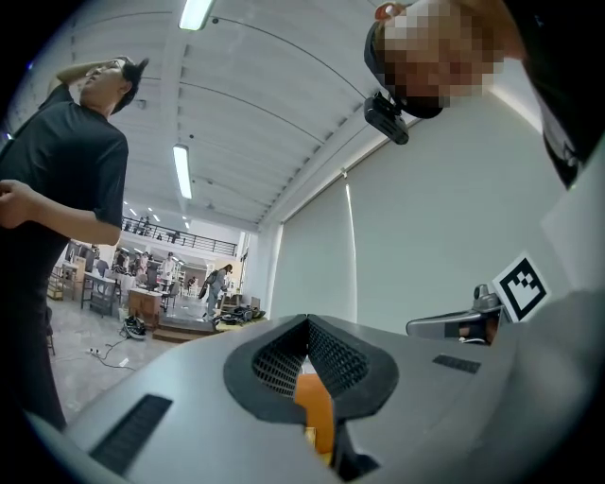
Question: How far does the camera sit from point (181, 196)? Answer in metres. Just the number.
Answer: 2.21

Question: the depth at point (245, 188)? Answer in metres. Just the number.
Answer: 2.30

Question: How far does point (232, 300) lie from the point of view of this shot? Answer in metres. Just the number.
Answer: 3.27

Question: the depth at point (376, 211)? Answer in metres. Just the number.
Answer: 1.12

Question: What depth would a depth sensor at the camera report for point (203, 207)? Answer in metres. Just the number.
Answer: 2.83

